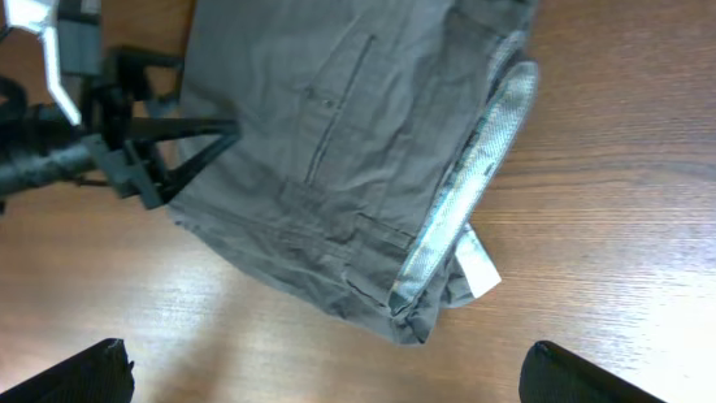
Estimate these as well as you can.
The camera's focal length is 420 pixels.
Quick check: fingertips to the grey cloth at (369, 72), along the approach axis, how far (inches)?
10.5 in.
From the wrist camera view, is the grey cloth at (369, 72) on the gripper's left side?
No.
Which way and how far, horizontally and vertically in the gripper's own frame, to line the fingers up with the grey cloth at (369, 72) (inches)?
Right: 1.2 in, up: 1.2 in.
